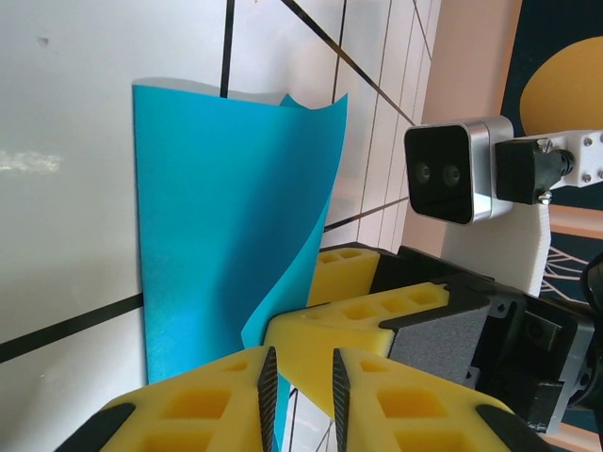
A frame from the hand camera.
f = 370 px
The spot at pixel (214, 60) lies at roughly 0.109 meters from the camera.
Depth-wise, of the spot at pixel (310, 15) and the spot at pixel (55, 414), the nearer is the spot at pixel (55, 414).
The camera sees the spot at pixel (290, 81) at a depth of 0.155 meters.
